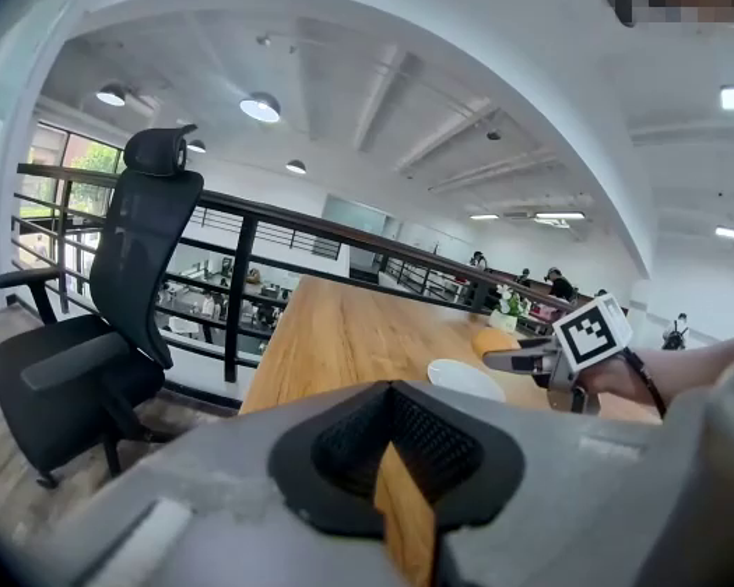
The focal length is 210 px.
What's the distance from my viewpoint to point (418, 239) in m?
6.11 m.
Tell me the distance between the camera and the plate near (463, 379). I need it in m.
0.37 m.
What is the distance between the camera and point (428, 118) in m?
3.15 m.
